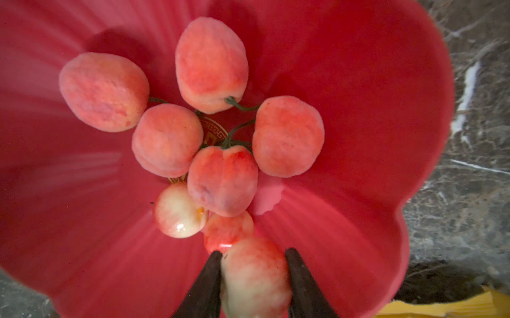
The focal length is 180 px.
Can you tell me the distance from the gripper's fingers to the peach at (253, 277)? Give it in inches. Leave out the unit.
1.0
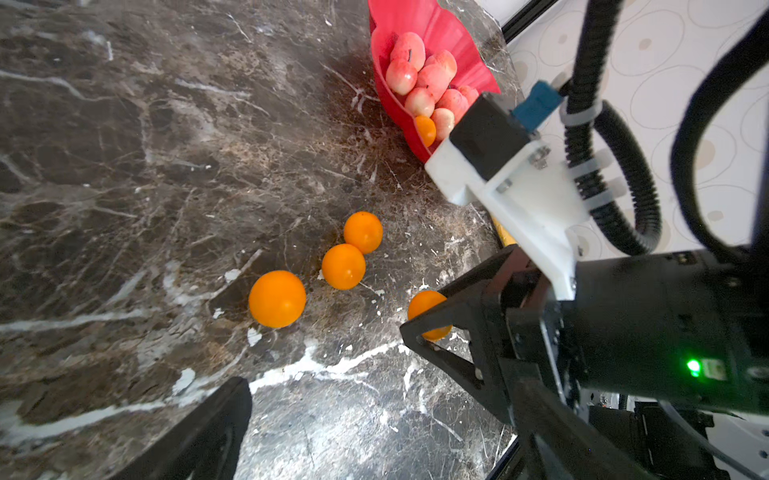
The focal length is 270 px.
Can you tell me the distance from the gripper's fingers to the fruit bowl at (436, 24)? Give it in inches. Leave out the unit.
16.6
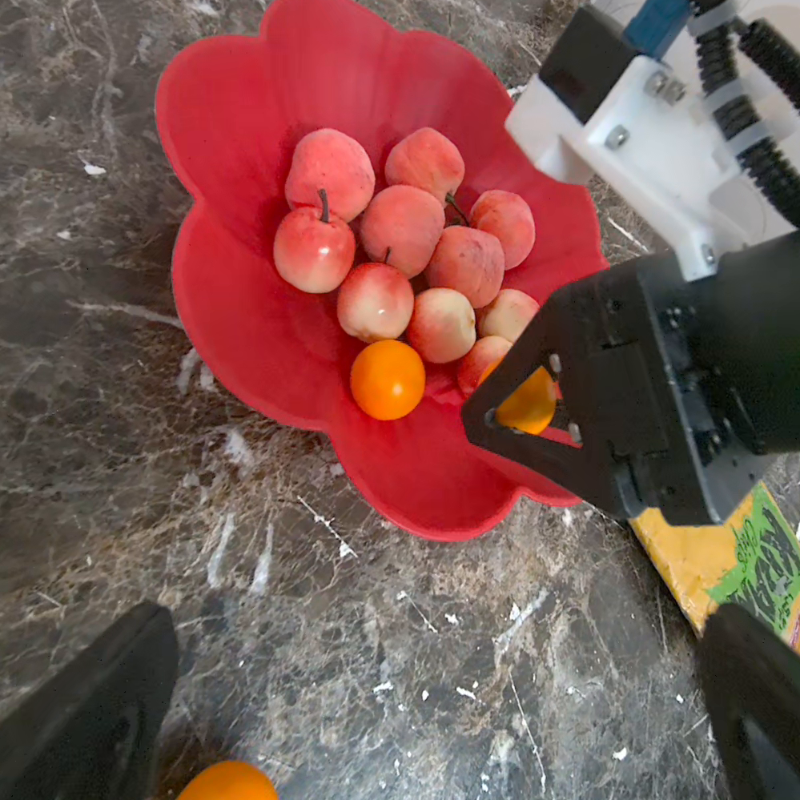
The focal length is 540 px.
Can you tell me the distance from the gripper's fingers to the fruit bowl at (257, 74)? Give it in inches. Leave out the unit.
8.7
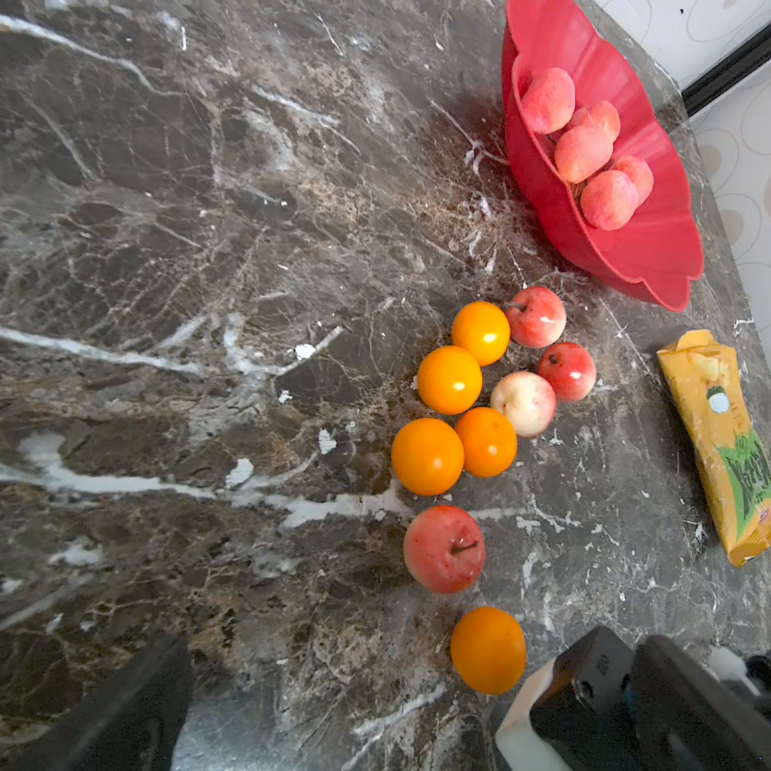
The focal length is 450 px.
Can you tell me the distance from the gripper's fingers to the yellow-green snack bag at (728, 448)? Give it in inches. Leave out the unit.
16.6
